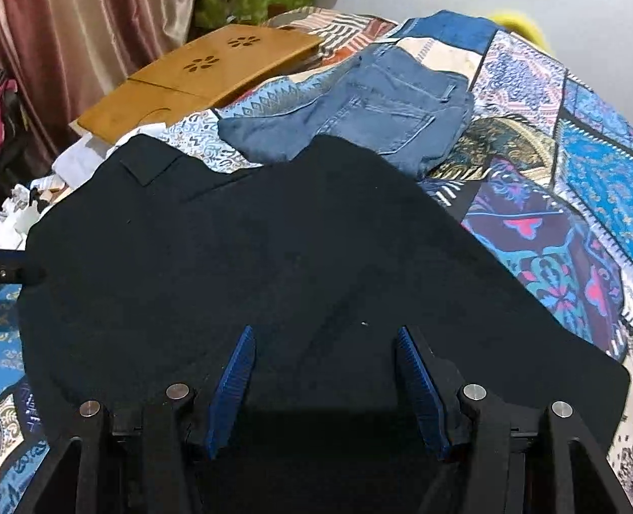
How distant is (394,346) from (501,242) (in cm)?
12.7

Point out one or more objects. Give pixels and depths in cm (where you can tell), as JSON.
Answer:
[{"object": "patchwork quilt", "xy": [611, 194]}, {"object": "black pants", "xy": [252, 274], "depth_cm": 15.0}]

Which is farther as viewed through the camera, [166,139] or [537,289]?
[166,139]

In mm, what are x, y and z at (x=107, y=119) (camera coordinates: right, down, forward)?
(-409, -267, 464)

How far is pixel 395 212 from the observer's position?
0.518 feet

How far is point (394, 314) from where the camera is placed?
0.13 metres

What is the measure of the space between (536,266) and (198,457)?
221 mm

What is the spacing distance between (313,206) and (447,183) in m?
0.11

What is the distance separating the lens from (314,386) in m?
0.11

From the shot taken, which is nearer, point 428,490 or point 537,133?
point 428,490

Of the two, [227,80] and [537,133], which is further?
[227,80]

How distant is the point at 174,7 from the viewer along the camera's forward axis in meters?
1.02

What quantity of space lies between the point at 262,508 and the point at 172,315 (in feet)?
0.33

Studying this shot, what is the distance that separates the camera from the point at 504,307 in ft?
0.43

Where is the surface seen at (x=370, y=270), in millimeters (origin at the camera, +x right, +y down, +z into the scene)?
(25, 6, 140)

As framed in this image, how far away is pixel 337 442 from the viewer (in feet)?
0.33

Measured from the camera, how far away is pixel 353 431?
102 mm

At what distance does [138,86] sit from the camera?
1.704ft
